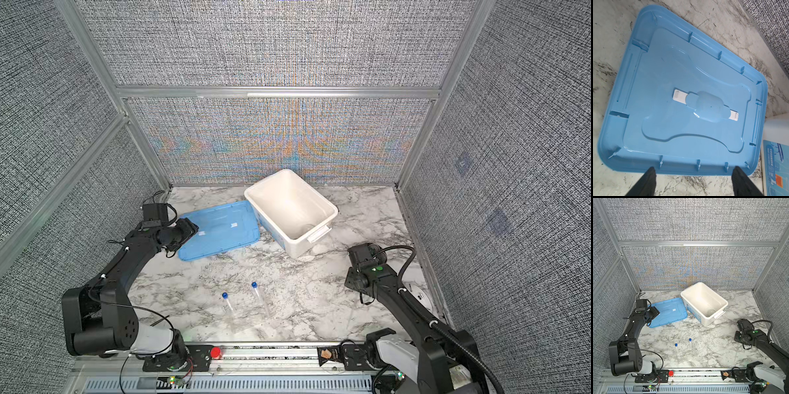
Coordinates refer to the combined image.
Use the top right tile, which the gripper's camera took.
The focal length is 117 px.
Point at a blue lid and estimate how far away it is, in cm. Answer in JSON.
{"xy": [684, 99], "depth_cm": 21.8}
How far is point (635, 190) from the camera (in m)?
0.07
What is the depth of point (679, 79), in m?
0.21
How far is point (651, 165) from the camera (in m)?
0.19
